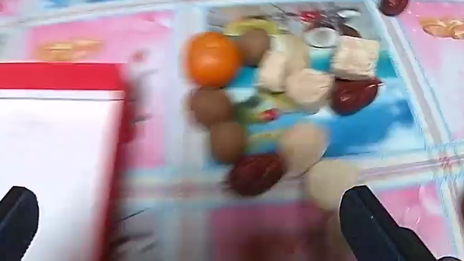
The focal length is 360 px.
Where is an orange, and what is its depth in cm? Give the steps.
Position in the image: (213, 58)
Opposite edges: (185, 59), (240, 59)
Span in pixels = 240 - 185 = 55 px
Physical span ≈ 3.1 cm
Distance = focal length × physical span / span in pixels = 360 × 3.1 / 55 = 20.3 cm
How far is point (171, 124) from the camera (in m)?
0.199
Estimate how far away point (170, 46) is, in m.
0.238
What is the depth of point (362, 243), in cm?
8.8
